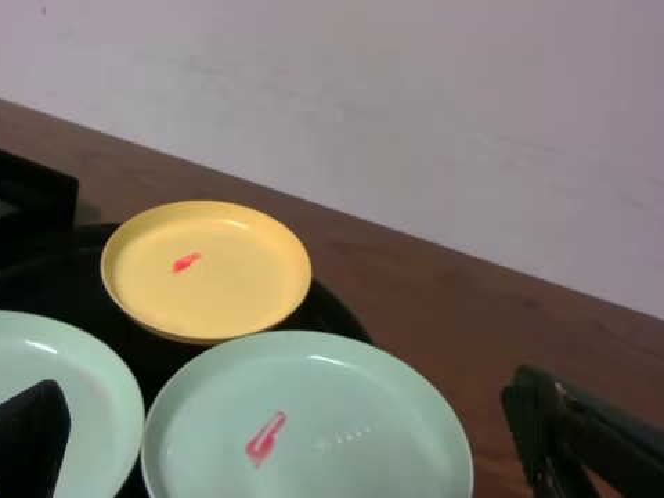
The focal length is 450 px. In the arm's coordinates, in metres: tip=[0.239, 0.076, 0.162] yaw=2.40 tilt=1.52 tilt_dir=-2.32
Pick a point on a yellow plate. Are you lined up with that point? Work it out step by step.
Yellow plate: at (205, 267)
Going straight down, the gripper lands: below the picture
Error right in the picture: about -0.041 m
Error up in the picture: about 0.292 m
Picture right, in the arm's axes = (cos(yaw), sin(yaw)) = (cos(2.40), sin(2.40)) = (-0.737, 0.675)
Picture up, in the arm's axes = (-sin(yaw), cos(yaw)) = (-0.675, -0.737)
Move = error right * picture right + error up * picture up = -0.041 * (-0.737, 0.675) + 0.292 * (-0.675, -0.737) = (-0.167, -0.243) m
New position = tip + move = (0.239, 0.076) + (-0.167, -0.243) = (0.072, -0.167) m
Distance to move = sqrt((-0.167)^2 + (-0.243)^2) = 0.295 m
Lined up (within 0.02 m)? 0.295 >= 0.02, so no
